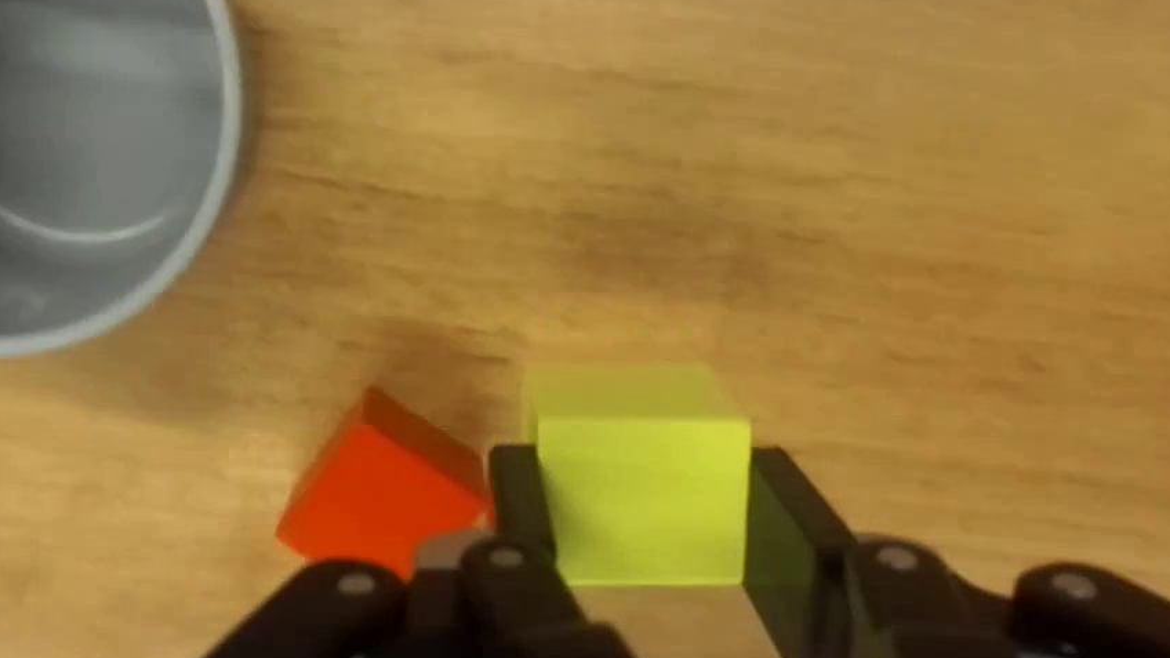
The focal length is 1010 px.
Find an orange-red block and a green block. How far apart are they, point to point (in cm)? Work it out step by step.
Orange-red block: at (391, 490), depth: about 20.2 cm
Green block: at (636, 428), depth: about 15.6 cm
Gap in the image plane: about 4.3 cm
Depth gap = 20.2 - 15.6 = 4.6 cm
Distance = sqrt(gap in the image plane^2 + depth gap^2) = sqrt(4.3^2 + 4.6^2) = 6.3 cm
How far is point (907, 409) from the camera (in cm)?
23.3
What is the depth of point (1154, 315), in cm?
22.9
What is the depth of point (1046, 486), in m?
0.239
